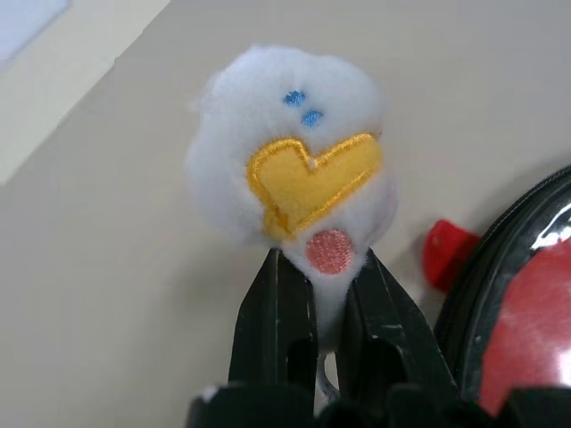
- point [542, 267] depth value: 0.118 m
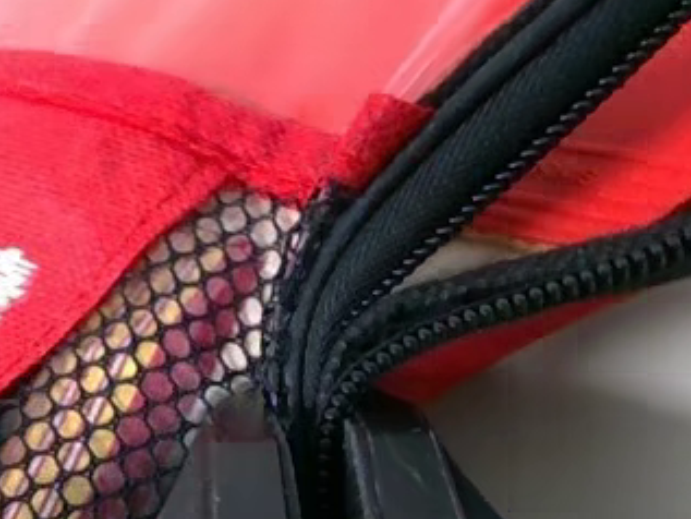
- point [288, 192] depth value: 0.107 m
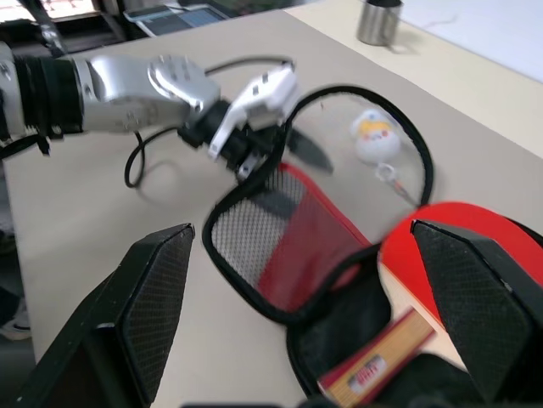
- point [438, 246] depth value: 0.091 m
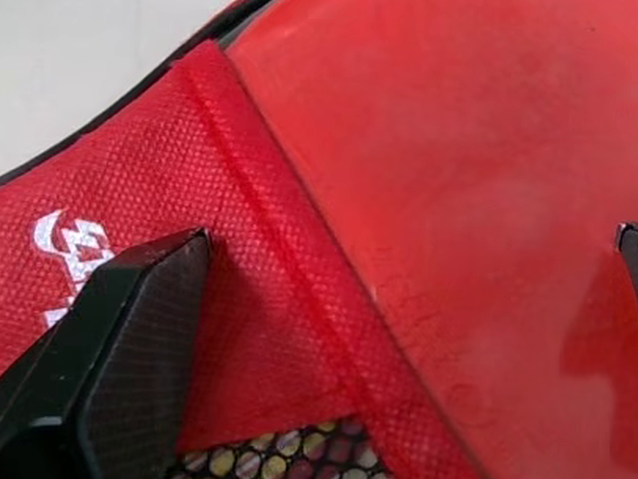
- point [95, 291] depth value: 0.076 m
